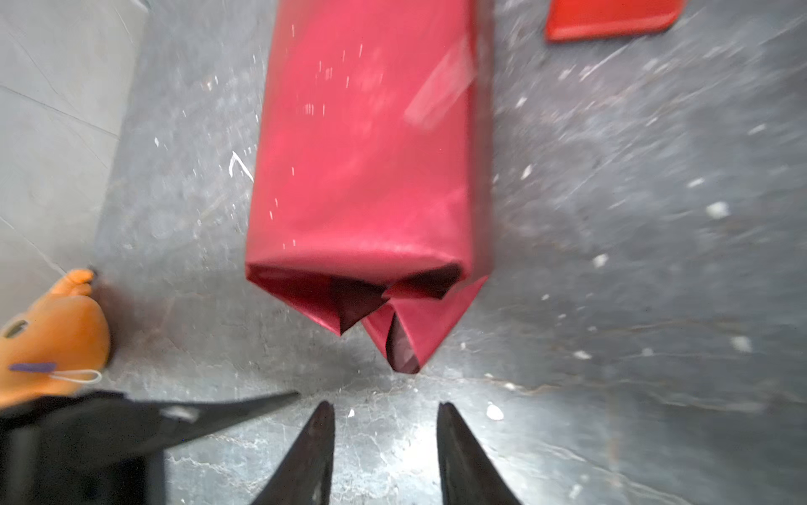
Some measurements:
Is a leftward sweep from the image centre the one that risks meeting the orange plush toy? yes
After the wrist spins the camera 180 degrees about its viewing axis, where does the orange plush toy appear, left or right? right
